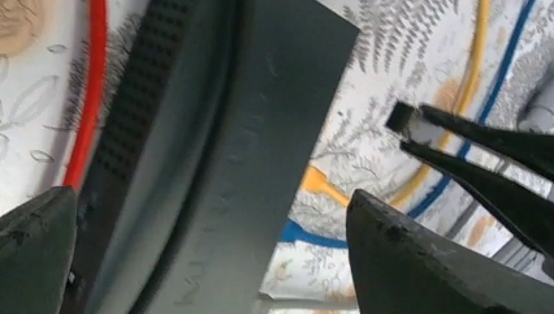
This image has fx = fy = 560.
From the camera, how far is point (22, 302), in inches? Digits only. 4.2
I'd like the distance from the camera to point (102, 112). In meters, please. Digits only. 0.194
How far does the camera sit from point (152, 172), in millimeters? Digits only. 191
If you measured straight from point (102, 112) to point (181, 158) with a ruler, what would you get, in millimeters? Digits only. 33
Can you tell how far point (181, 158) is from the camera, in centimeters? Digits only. 19.8
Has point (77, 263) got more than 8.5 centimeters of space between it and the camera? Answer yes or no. Yes
